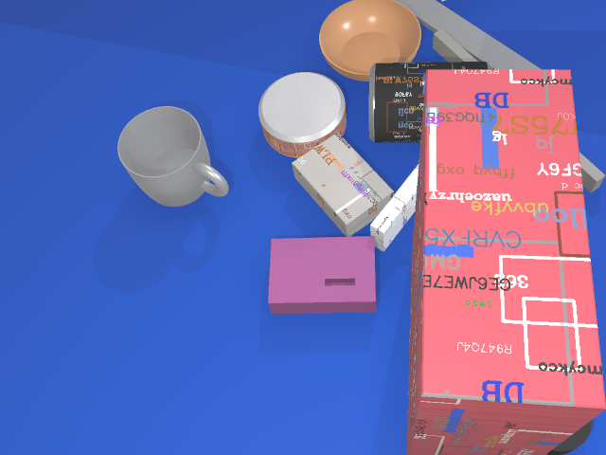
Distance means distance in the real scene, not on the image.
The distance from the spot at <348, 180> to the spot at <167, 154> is 8 inches.
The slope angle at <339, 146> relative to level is 0 degrees.
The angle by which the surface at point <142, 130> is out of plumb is 2 degrees.
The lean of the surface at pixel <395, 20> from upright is 38 degrees.
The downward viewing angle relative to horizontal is 62 degrees.
